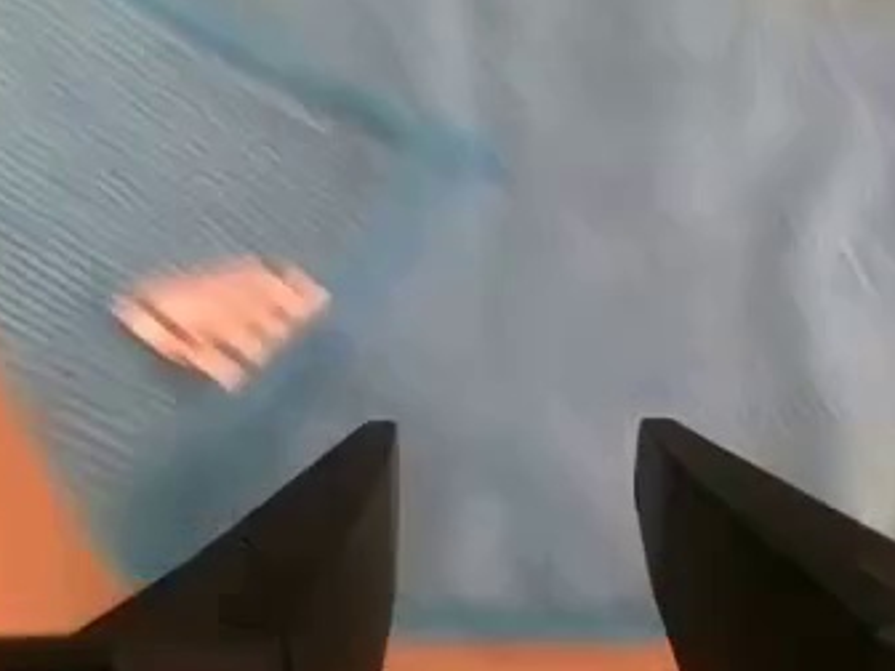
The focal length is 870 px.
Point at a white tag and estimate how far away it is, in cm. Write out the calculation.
Pixel: (219, 320)
Edge pixels: (163, 356), (265, 261)
Size in the image = √((265 - 163)² + (356 - 261)²) = 139 px
Real size ≈ 2.2 cm
Depth = focal length × real size / size in the image = 870 × 2.2 / 139 = 13.8 cm
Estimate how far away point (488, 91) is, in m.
0.145
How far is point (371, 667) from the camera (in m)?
0.085
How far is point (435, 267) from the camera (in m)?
0.138
